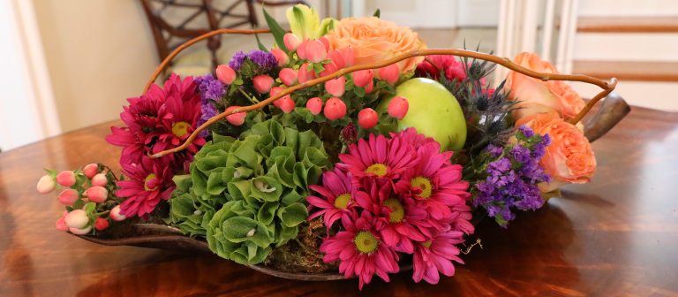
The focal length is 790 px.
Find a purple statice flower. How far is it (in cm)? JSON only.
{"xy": [512, 177], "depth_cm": 67.2}
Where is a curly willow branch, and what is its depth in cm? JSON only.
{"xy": [377, 64], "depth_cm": 65.1}
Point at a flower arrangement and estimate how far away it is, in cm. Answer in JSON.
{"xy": [337, 151], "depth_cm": 71.3}
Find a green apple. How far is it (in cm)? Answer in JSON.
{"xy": [432, 112], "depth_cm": 71.9}
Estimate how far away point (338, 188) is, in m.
0.647
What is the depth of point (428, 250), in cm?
64.1
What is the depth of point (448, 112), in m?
0.725
